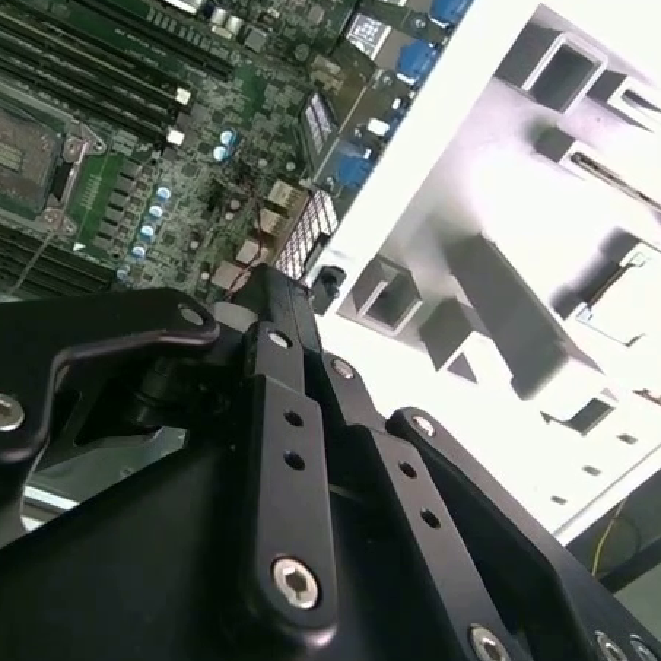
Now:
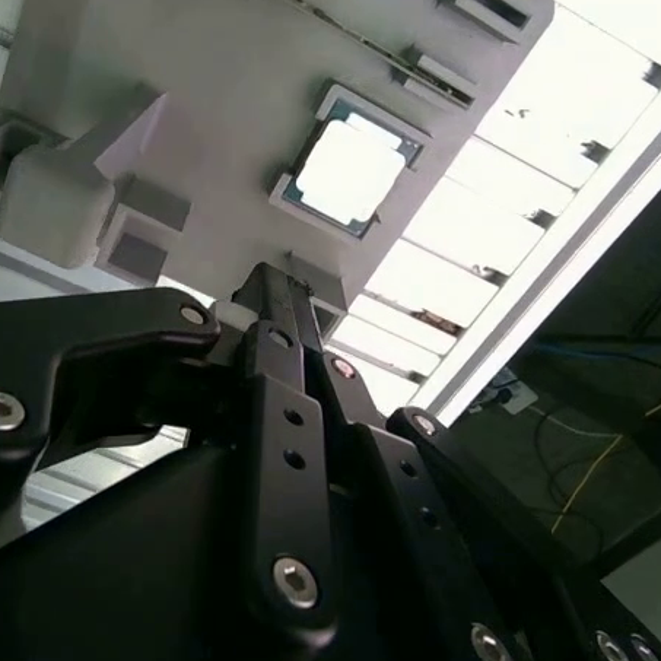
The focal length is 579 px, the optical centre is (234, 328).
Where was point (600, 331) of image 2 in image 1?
hidden
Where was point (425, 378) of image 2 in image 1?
[637, 440]
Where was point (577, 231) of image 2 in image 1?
out of view
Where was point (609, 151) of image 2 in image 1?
out of view
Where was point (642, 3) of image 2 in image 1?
out of view
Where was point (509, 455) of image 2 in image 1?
hidden
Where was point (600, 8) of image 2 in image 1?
out of view
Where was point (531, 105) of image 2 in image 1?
out of view
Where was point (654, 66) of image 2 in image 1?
out of view
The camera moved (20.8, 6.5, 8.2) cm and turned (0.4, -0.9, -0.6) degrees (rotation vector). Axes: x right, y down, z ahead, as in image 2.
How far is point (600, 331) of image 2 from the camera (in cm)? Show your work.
Match in image 1: hidden, so can't triangulate
Depth ~ 123.6 cm
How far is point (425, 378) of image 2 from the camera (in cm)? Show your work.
Match in image 1: (637, 440)
Lens distortion: small
With the camera's turn undone = (637, 440) rotated by (-0.4, 0.9, 0.6) degrees = (650, 450)
Parallax in x = 650 - 425 = 225 px
Pixels from centre = 650 - 234 = 416 px
Depth = (focal length * move right - pixels from centre * move ahead) / parallax = (579 * 20.8 - 416 * 8.2) / 225 = (12043.2 - 3411.2) / 225 = 8632 / 225 = 38.4 cm
